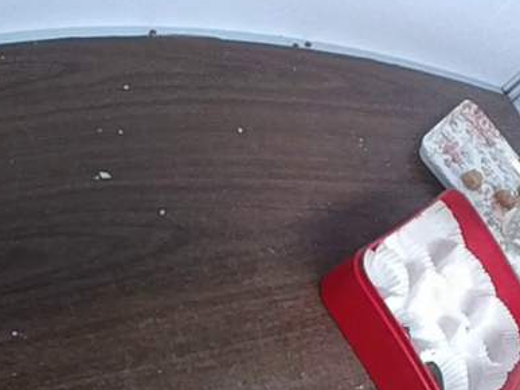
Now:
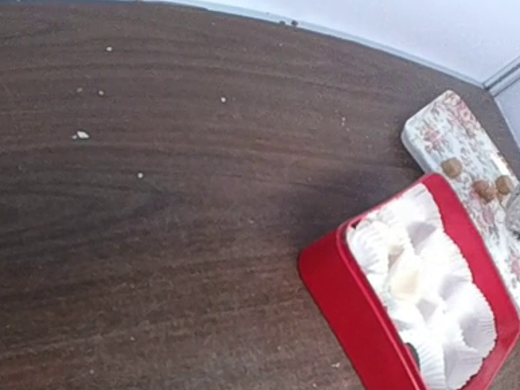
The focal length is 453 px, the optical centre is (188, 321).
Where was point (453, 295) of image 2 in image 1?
[476, 310]
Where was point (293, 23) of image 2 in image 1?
[307, 45]
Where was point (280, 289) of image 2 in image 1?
[302, 316]
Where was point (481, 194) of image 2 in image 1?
[503, 204]
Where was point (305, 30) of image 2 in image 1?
[319, 51]
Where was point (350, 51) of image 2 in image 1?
[364, 69]
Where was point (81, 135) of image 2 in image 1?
[103, 175]
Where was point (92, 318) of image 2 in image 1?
[121, 353]
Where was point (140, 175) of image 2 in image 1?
[162, 212]
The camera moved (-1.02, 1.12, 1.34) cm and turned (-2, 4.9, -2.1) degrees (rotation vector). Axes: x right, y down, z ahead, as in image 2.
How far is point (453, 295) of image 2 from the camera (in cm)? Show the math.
Same point in image 1: (476, 310)
Lens distortion: too large to triangulate
Depth by eye ≈ 39.4 cm
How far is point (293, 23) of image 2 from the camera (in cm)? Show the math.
Same point in image 1: (307, 45)
Lens distortion: too large to triangulate
Depth by eye ≈ 46.4 cm
